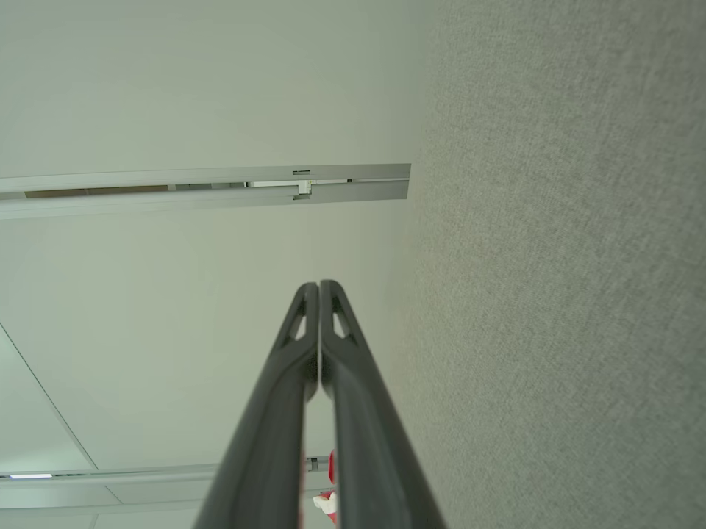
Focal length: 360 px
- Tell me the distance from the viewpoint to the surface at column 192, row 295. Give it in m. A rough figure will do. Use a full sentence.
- From the lens, the surface at column 192, row 295 is about 0.81 m away.
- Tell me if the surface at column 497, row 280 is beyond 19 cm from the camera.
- Yes.
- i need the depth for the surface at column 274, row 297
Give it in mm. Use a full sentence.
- The surface at column 274, row 297 is at a depth of 853 mm.
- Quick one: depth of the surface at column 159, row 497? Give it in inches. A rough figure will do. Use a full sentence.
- Relative to the camera, the surface at column 159, row 497 sits at a depth of 47 in.
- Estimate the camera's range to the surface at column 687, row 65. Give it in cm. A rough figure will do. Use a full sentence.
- Looking through the camera, the surface at column 687, row 65 is about 13 cm away.
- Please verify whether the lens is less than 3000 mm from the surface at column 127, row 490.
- Yes.
